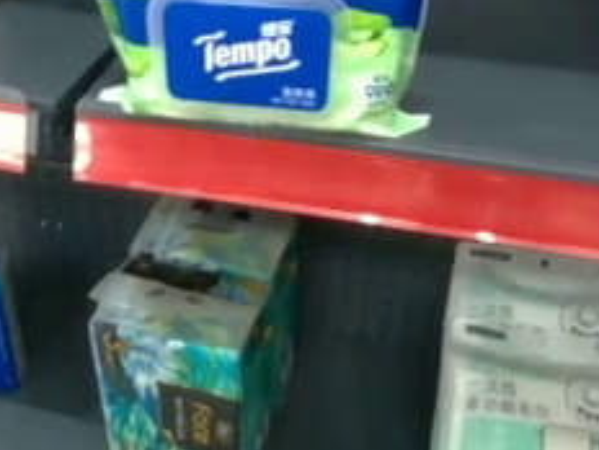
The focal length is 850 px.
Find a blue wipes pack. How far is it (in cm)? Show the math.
Position in the image: (264, 34)
Edges: (105, 19), (420, 34)
Span in the image = √((420 - 105)² + (34 - 19)²) = 315 px
Real span ≈ 18.0 cm
Distance = focal length · real span / span in the image = 850 · 18.0 / 315 = 48.6 cm
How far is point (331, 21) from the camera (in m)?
0.462
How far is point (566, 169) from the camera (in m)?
0.474
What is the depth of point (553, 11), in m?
0.645
